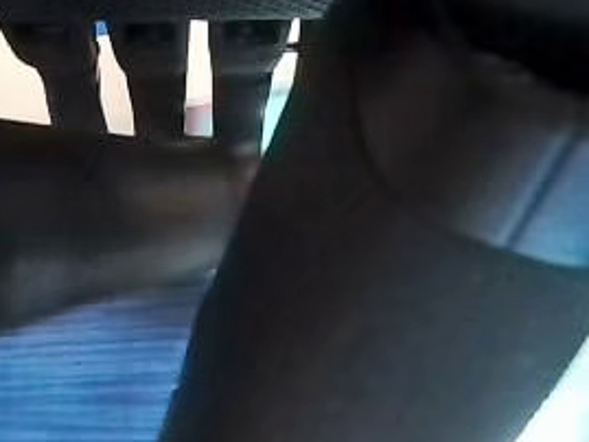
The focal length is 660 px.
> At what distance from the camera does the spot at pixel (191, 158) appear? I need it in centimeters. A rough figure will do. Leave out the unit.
12
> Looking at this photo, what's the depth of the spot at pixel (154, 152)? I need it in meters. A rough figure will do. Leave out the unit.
0.10
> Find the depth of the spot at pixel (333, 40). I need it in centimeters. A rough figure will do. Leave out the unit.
5
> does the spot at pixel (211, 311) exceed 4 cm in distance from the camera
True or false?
True
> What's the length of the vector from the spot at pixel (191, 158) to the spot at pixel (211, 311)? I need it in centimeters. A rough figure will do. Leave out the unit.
6
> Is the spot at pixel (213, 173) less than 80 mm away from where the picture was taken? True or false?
False
